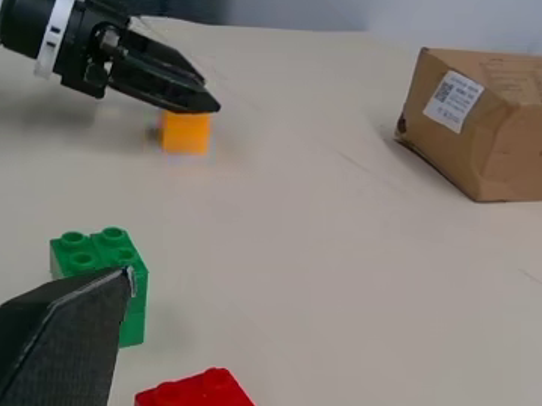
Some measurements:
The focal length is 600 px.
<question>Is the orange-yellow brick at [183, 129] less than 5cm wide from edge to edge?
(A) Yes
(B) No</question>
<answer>(A) Yes</answer>
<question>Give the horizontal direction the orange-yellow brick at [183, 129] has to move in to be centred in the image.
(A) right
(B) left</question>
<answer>(A) right</answer>
